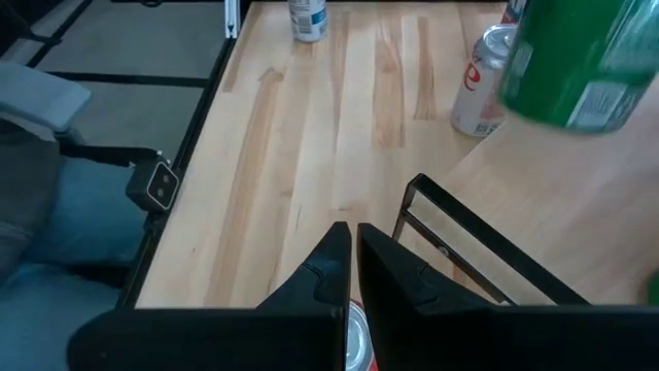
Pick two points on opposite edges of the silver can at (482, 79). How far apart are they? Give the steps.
Actual size ≈ 12.1 cm
Edge pixels: (476, 135), (489, 28)
Size in the image = √((489 − 476)² + (135 − 28)²) = 108 px
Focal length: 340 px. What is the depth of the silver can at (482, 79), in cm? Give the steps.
Distance from the camera = focal length × actual size ÷ size in the image = 340 × 12.1 ÷ 108 = 38.1 cm
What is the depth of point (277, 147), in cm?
43.5
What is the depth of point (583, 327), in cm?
3.5
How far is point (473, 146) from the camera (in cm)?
41.7
